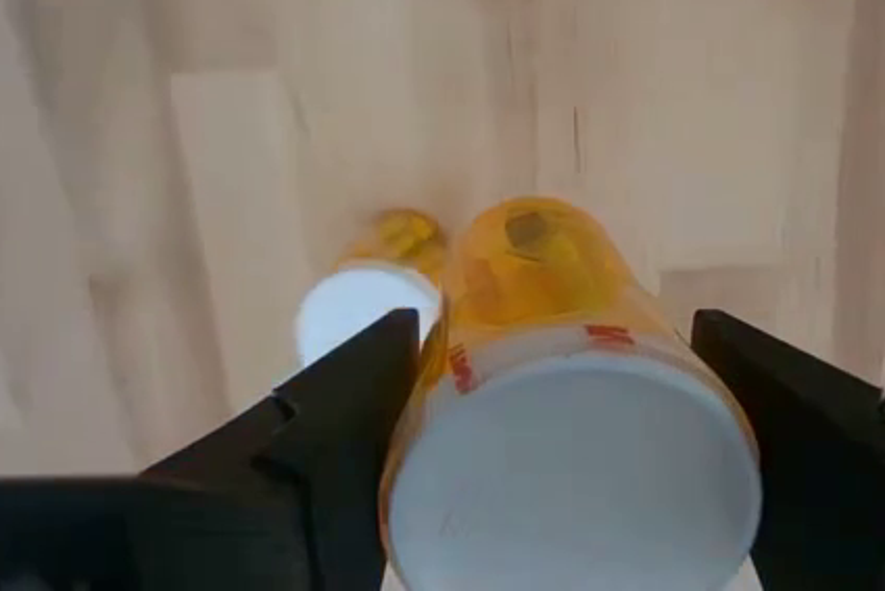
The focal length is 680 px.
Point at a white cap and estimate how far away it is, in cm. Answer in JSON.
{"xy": [572, 468], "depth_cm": 7.6}
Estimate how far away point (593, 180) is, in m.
0.255
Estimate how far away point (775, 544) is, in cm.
8.1
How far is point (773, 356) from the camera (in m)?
0.087
